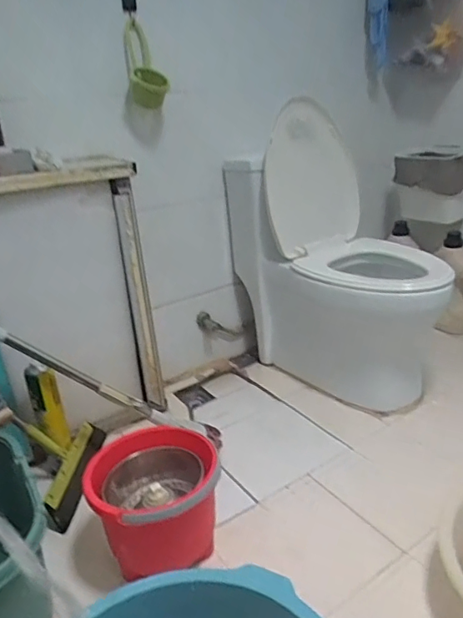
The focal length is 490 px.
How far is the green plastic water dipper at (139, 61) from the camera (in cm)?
115.6
